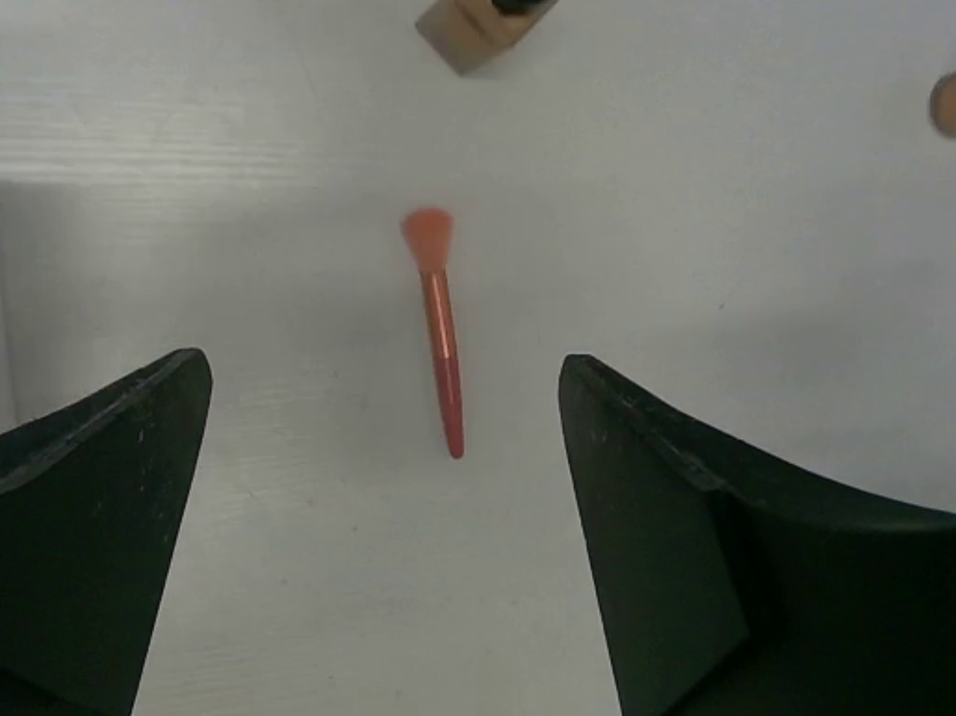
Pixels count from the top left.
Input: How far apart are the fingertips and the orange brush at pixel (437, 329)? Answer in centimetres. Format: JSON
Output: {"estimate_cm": 19.6}
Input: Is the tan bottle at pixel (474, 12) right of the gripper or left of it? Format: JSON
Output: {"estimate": "right"}
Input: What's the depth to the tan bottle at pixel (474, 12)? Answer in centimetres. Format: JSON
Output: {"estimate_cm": 27.7}
